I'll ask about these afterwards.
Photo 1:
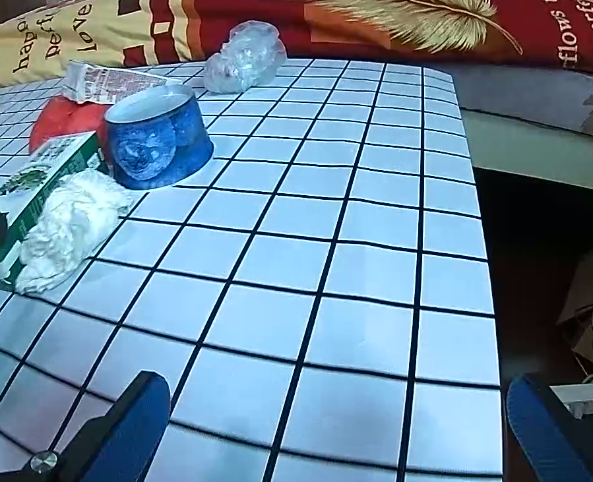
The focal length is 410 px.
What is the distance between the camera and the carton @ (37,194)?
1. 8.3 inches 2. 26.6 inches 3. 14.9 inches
1
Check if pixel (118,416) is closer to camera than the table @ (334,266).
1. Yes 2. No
1
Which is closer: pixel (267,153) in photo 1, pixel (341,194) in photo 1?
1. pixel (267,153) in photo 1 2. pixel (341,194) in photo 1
2
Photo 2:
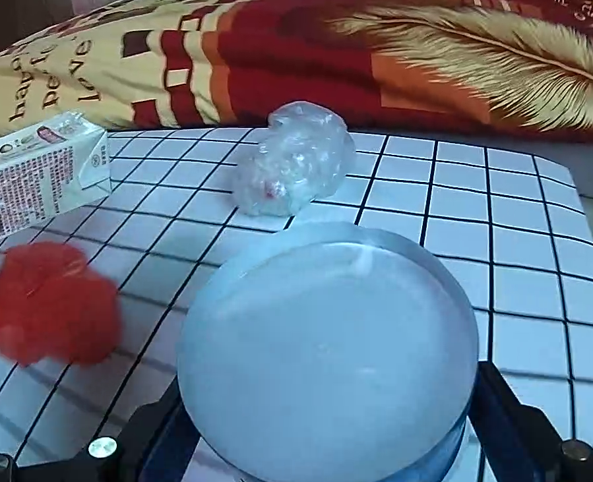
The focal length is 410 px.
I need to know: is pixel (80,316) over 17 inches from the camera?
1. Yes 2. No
2
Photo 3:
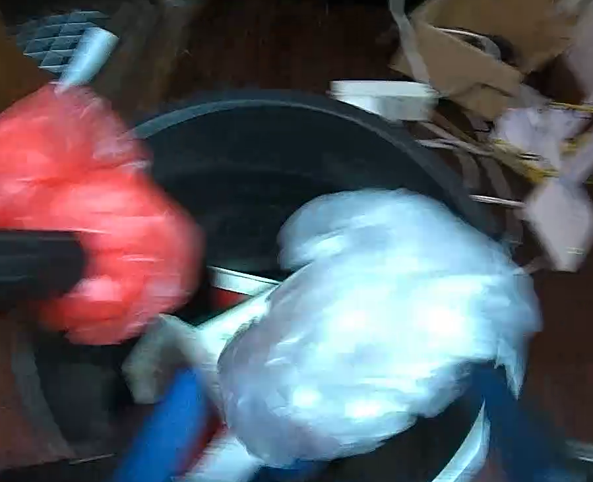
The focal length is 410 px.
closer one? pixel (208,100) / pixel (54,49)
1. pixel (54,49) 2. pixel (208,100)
2
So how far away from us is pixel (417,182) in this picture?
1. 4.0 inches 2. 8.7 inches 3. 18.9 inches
2
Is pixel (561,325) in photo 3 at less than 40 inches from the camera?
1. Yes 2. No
1
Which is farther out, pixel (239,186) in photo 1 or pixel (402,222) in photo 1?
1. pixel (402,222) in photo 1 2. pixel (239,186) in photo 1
2
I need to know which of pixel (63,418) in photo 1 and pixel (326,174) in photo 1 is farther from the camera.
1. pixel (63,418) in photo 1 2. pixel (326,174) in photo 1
2
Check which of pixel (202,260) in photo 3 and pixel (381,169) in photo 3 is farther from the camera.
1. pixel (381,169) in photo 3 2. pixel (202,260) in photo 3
2
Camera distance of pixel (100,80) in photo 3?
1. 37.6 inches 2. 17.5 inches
2
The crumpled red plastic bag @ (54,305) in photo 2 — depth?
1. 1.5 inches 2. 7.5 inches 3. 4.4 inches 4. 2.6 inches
2
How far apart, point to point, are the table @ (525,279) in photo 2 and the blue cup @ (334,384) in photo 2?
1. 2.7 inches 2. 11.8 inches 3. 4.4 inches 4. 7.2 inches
4
